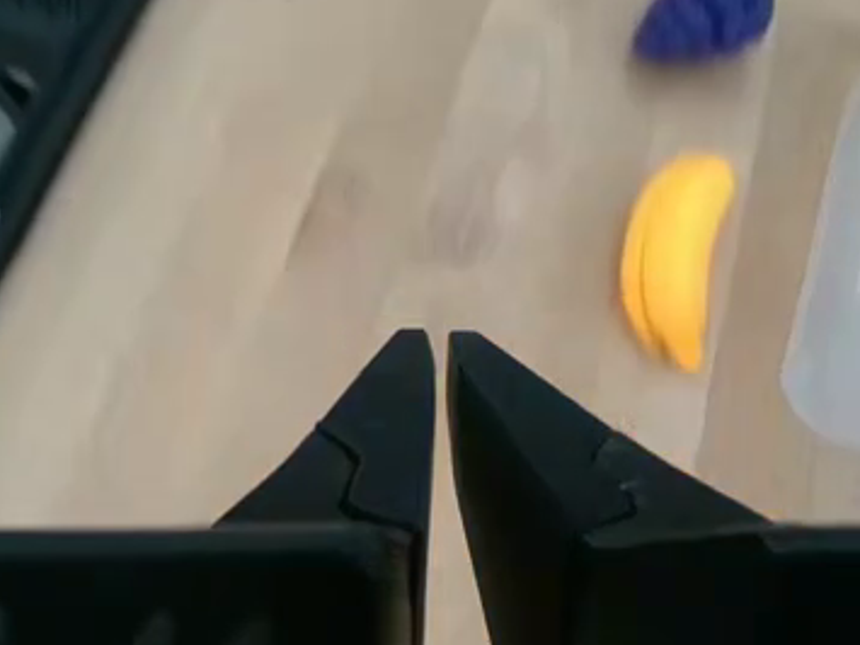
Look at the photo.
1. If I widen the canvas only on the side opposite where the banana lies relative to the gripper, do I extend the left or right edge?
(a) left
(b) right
(a) left
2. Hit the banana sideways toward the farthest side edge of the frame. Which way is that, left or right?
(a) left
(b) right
(a) left
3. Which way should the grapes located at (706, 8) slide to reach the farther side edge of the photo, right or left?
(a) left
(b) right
(a) left
